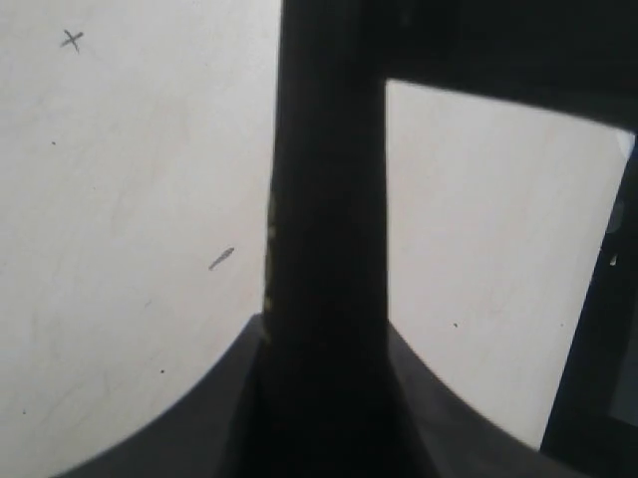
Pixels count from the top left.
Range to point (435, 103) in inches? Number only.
11.1

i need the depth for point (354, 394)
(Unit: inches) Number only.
3.1

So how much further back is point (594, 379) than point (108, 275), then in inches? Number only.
4.7

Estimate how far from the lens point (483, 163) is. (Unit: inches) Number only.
11.5

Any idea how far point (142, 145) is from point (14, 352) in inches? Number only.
3.5

